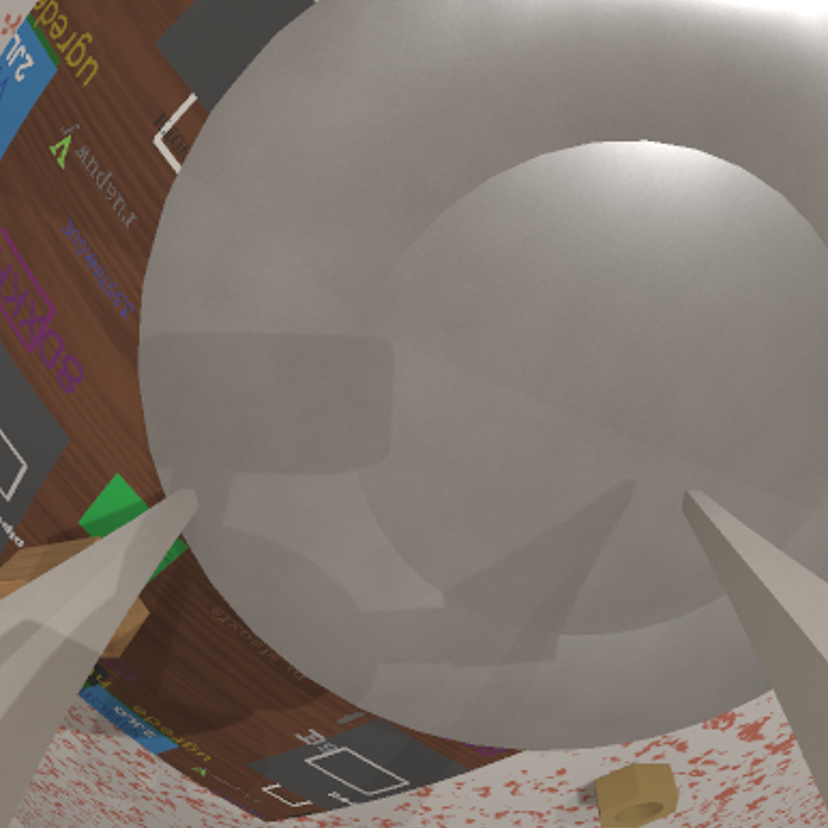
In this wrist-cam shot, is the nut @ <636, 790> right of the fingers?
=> Yes.
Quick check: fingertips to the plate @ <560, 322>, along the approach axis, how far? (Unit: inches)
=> 0.7 inches.
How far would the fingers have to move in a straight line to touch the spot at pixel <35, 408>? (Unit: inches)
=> 5.0 inches.
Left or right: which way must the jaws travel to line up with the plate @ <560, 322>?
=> Right.
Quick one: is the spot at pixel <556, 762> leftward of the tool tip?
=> No.
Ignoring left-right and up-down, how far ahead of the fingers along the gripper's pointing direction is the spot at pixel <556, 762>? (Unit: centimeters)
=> 2.5 centimeters.
